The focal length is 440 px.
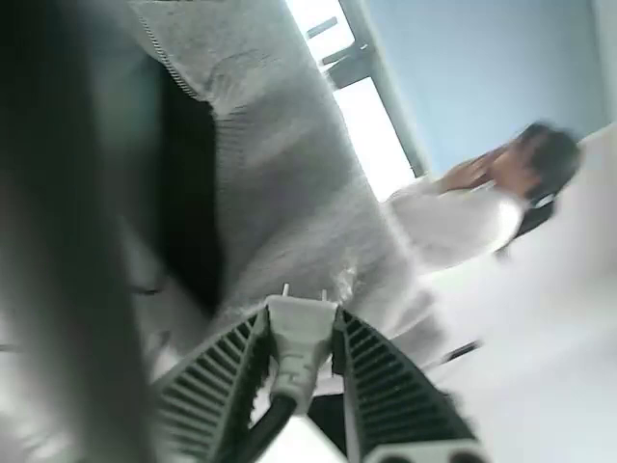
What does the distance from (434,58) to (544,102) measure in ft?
2.226

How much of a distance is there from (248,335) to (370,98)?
222.1 cm

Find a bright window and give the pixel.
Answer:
[362,107]

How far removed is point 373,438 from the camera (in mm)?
83

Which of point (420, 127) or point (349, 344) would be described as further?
point (420, 127)

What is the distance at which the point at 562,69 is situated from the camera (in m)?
2.258

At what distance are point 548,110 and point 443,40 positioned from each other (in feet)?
2.376

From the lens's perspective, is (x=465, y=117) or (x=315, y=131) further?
(x=465, y=117)

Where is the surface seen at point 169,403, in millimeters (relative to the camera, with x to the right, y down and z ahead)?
(-27, 36, 89)

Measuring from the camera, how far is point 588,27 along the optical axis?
2.181m

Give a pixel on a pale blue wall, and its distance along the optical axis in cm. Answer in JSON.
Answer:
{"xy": [482, 68], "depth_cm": 219.5}

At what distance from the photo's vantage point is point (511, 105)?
2301 millimetres

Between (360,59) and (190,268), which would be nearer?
(190,268)

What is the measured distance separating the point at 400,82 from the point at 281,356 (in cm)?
224.9

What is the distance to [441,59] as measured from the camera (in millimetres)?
2148

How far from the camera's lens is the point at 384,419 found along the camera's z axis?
8.6 cm

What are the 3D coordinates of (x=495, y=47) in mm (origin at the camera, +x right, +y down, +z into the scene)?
(958, -882, 2158)

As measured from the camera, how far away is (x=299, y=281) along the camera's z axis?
363mm

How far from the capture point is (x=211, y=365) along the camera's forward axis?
9.9cm
